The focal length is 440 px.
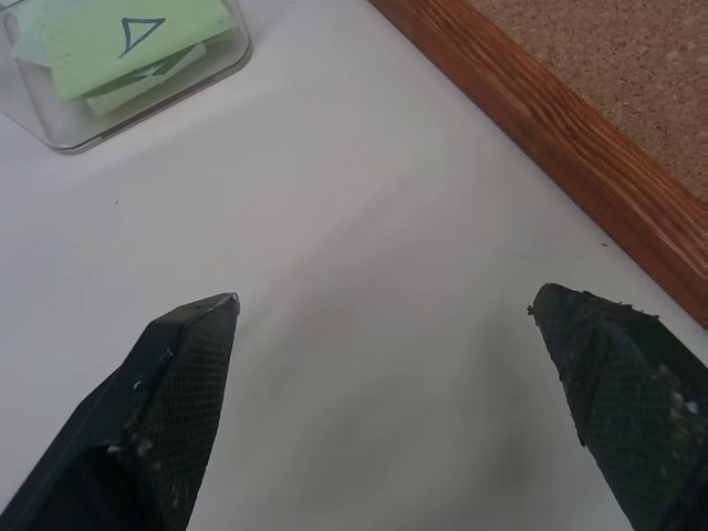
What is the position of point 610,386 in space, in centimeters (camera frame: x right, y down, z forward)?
(4.4, 2.0, 7.4)

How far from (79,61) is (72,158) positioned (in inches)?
1.47

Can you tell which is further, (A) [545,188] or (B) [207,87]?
(B) [207,87]

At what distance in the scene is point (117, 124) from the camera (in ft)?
0.562

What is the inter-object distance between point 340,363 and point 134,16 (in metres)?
0.162

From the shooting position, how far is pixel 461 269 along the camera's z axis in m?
0.135

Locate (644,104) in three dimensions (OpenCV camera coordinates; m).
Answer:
(0.101, -0.057, 0.147)

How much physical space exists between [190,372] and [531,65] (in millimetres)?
140

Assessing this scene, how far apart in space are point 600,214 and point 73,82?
7.52 inches

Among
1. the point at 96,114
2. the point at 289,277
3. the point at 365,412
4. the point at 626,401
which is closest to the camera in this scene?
the point at 626,401

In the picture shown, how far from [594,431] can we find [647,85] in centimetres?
13.2

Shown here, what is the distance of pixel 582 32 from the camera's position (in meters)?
0.160

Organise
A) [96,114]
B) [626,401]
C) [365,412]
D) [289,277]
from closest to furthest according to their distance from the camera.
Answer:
[626,401] → [365,412] → [289,277] → [96,114]

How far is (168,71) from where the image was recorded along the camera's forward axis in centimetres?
16.7

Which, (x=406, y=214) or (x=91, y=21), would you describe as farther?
(x=91, y=21)

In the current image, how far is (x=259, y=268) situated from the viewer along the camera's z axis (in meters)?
0.143

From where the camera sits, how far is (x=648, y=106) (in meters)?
0.147

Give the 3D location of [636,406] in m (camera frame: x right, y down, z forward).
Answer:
(0.045, 0.022, 0.067)

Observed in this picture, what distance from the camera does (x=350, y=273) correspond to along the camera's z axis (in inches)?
5.47

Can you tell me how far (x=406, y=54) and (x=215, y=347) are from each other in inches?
5.57

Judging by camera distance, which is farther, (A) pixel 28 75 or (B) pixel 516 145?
(A) pixel 28 75

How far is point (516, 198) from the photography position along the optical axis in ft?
0.475

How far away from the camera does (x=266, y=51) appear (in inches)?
7.18
